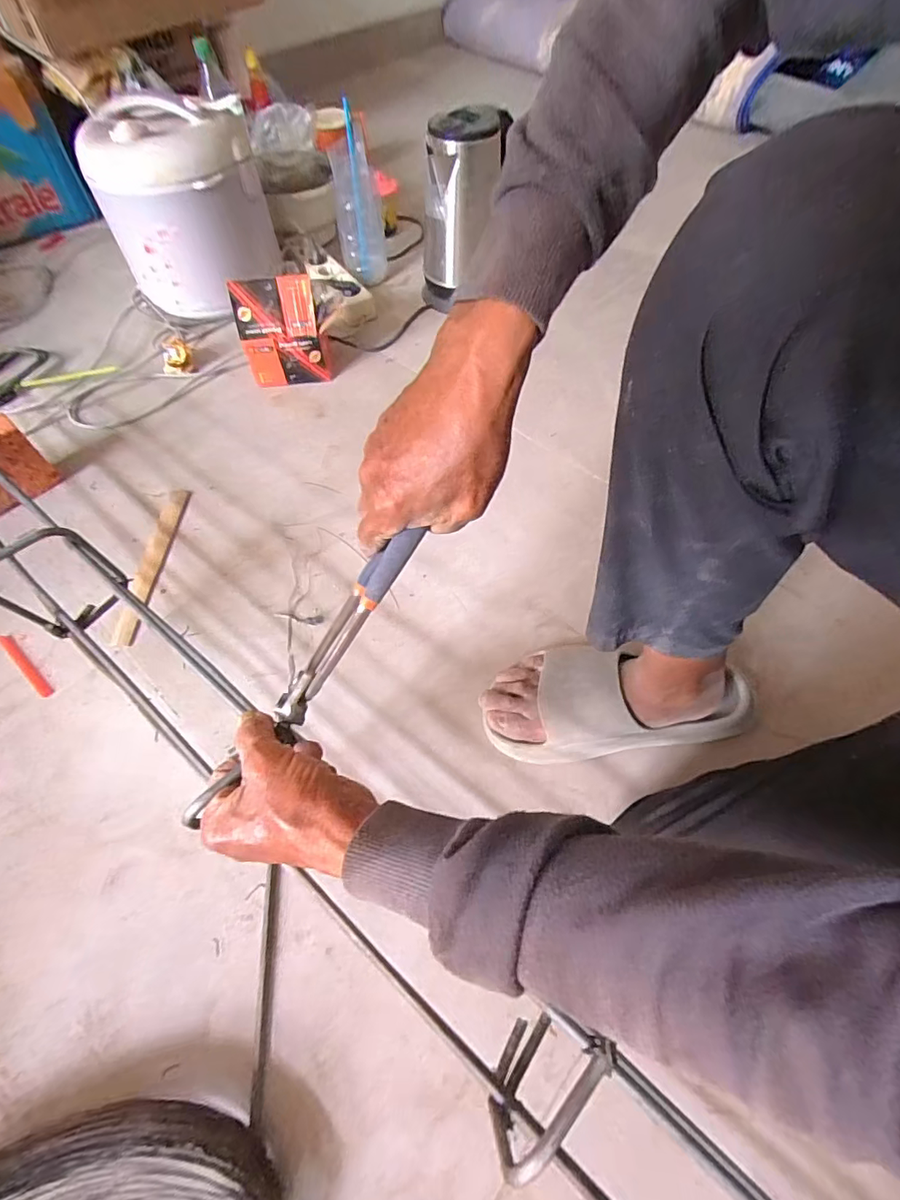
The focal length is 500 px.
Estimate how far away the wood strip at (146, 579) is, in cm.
64.2
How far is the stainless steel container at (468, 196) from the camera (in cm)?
85.6
